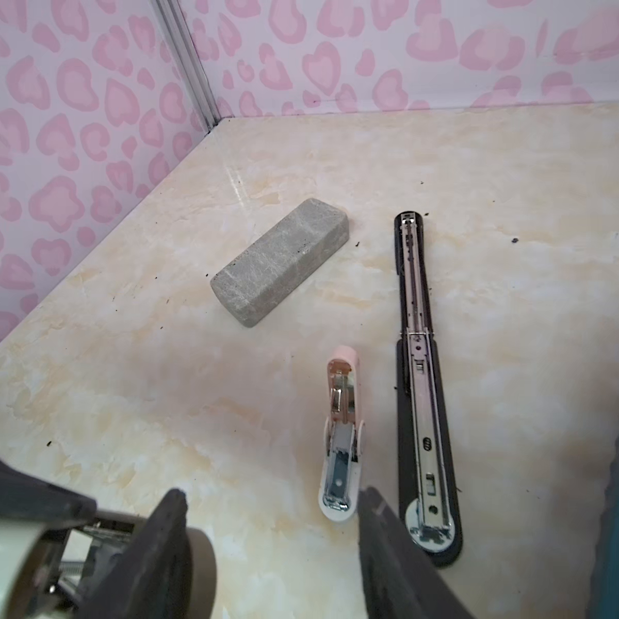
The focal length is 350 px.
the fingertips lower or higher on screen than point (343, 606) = higher
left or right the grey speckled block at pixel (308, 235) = right
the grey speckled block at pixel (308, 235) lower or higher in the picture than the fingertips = higher
